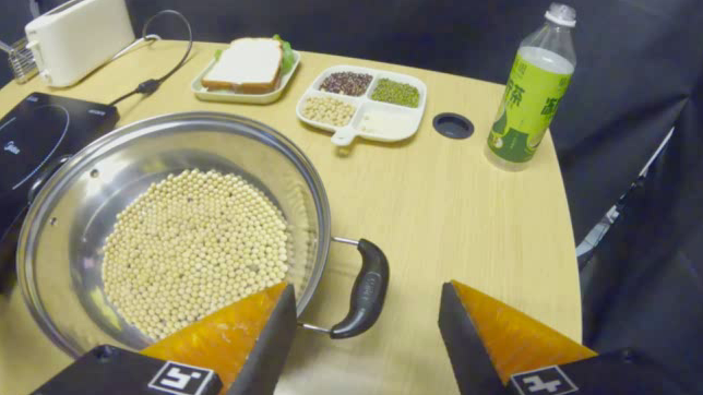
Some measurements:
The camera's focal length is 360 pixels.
How far are the wooden table at (454, 234) and pixel (135, 117) from each other?
A. 714 mm
B. 474 mm
C. 1077 mm
D. 1625 mm
-> B. 474 mm
Judging from the image, how far is pixel (581, 237) from pixel (452, 339)?
A. 2069 mm
B. 1090 mm
-> B. 1090 mm
Give me the depth of pixel (334, 47).
A. 328 mm
B. 80 mm
C. 665 mm
D. 162 mm
-> C. 665 mm
Please estimate how far pixel (346, 308) lies from pixel (134, 312).
A. 179 mm
B. 63 mm
C. 106 mm
-> A. 179 mm
Depth reading at the wooden table at (454, 234)?
A. 473 mm
B. 225 mm
C. 326 mm
D. 155 mm
-> C. 326 mm
Compared with pixel (135, 117), is pixel (346, 308) farther from the camera?
A. Yes
B. No
-> B. No
Going by depth from the camera, is pixel (581, 237) the nearer one relative to pixel (452, 339)?
A. No
B. Yes
-> A. No
